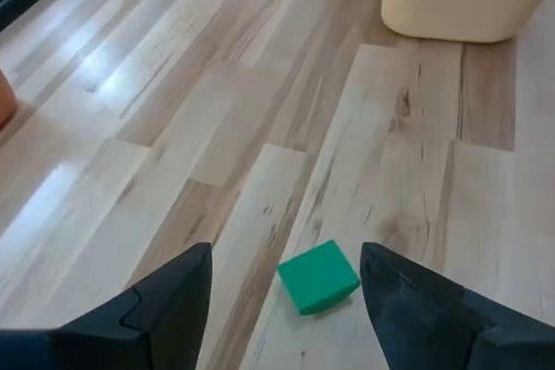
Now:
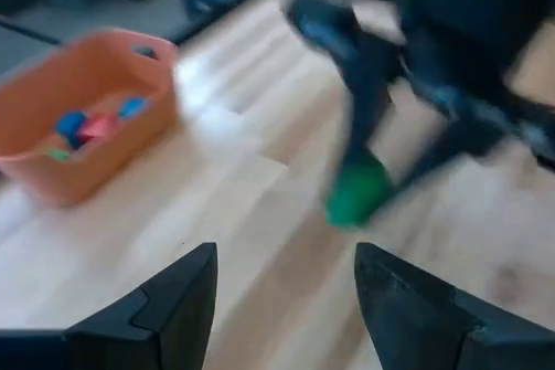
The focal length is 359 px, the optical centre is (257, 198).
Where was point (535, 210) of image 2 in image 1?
[415, 150]
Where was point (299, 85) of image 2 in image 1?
[161, 48]
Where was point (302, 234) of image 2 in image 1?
[175, 226]
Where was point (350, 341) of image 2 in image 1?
[237, 343]
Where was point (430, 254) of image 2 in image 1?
[315, 221]
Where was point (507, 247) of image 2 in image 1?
[391, 197]
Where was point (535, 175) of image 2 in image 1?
[412, 112]
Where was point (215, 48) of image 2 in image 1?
[59, 15]
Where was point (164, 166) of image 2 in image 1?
[4, 173]
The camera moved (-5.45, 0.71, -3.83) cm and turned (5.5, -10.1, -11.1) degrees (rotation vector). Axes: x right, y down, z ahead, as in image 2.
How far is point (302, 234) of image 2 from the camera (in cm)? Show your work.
Same point in image 1: (175, 226)
Lens distortion: small
Corrected for the turn = (175, 226) rotated by (-5.5, 10.1, 11.1) degrees = (232, 250)
Disparity in x = 232 - 302 = -70 px
Pixels from centre = 232 - 257 = -25 px
Depth = (focal length * move right - pixels from centre * move ahead) / disparity = (359 * (-5.45) - (-25) * (-3.83)) / (-70) = (-1956.55 - 95.75) / (-70) = -2052.3 / (-70) = 29.3 cm
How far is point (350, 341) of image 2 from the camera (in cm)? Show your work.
Same point in image 1: (237, 343)
Lens distortion: small
Corrected for the turn = (237, 343) rotated by (-5.5, 10.1, 11.1) degrees = (268, 384)
Disparity in x = 268 - 350 = -82 px
Pixels from centre = 268 - 257 = 11 px
Depth = (focal length * move right - pixels from centre * move ahead) / disparity = (359 * (-5.45) - 11 * (-3.83)) / (-82) = (-1956.55 - (-42.13)) / (-82) = -1914.42 / (-82) = 23.3 cm
